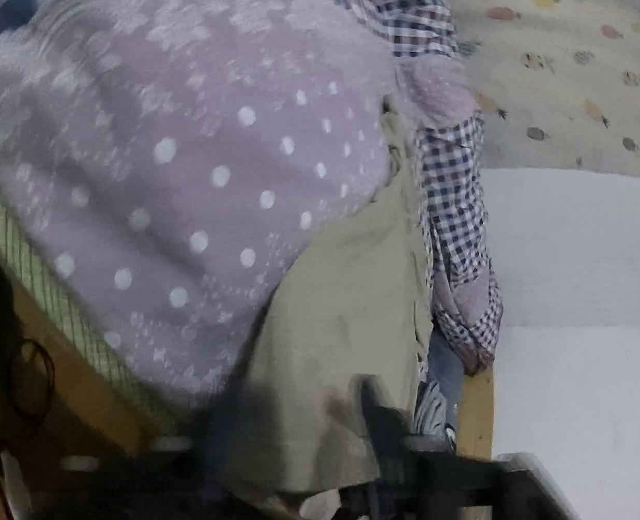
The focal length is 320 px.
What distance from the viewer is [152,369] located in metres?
0.14

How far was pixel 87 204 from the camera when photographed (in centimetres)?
10.0

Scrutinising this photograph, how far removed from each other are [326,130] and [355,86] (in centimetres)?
7.2

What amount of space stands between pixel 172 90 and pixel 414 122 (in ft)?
2.79

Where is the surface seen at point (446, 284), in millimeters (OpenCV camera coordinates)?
(501, 84, 1186)

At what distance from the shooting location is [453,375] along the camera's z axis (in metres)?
1.36

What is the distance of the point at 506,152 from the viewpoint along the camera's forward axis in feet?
4.10

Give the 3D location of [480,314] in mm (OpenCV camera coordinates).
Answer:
(723, 223, 1283)

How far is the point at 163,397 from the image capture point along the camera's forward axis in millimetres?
146

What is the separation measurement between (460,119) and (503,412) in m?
1.46

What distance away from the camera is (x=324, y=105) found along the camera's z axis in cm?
17.6

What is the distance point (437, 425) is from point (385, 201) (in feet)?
2.74

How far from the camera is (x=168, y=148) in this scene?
106mm

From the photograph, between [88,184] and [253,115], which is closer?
[88,184]

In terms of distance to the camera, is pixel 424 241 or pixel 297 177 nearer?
pixel 297 177

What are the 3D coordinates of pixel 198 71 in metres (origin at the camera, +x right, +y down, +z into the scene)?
(-0.045, -0.076, 0.103)

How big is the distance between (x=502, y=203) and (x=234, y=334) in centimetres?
160.9

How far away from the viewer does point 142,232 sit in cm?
11.7

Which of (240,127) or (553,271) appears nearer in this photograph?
(240,127)

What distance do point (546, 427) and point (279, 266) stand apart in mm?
1830

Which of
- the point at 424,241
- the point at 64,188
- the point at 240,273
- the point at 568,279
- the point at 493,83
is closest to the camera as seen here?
the point at 64,188

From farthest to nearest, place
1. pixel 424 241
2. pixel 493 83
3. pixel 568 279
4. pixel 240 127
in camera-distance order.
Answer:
pixel 568 279 → pixel 493 83 → pixel 424 241 → pixel 240 127

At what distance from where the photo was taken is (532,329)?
174.1cm
